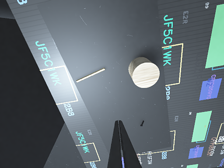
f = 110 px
(1) camera to the cylinder at pixel <143, 72> distance pls
A: 43.9cm
B: 15.1cm
C: 21.5cm
D: 30.7cm
Solution: C: 21.5cm
(2) Is it the case that the spot at pixel <66, 6> is closer to the camera than the spot at pixel <38, 164>?
A: No
B: Yes
Solution: B: Yes
(3) Which of these two is further from the camera: the spot at pixel <189, 138>, the spot at pixel <155, 12>?
A: the spot at pixel <155, 12>
B: the spot at pixel <189, 138>
Solution: B: the spot at pixel <189, 138>
(4) How far off is the spot at pixel <212, 107> from whoever took this picture?
A: 20.5cm
B: 32.0cm
Solution: B: 32.0cm
(5) Find the depth of the spot at pixel <72, 27>.
A: 15.7cm
B: 22.0cm
C: 30.9cm
D: 43.3cm
Solution: B: 22.0cm
